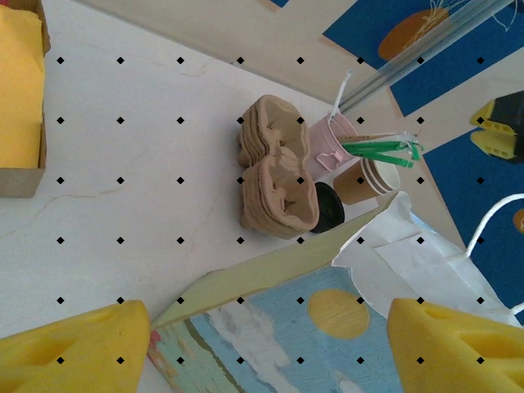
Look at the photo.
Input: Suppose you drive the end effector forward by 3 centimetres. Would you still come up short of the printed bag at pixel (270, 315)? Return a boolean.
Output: True
